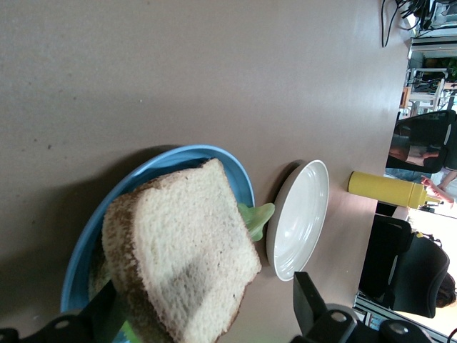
Self-check: in my camera frame, up or down to aim at the blue plate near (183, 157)? Return JSON.
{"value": "up"}
Does the hand have to go higher or lower in its camera image to point at the slice? Return JSON.
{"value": "up"}
Along the gripper's pointing direction, how far is the fingertip plane from the blue plate in mm? No need to be exact. Return JSON.
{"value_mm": 58}
sideways move needed to align with the slice in mm? No need to be exact. Return JSON. Use signs: + is right.
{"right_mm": -17}
Where is the blue plate left-right relative to the gripper fingers, and how far in mm? No need to be exact. Return JSON. Use signs: + is right.
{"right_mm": -27}
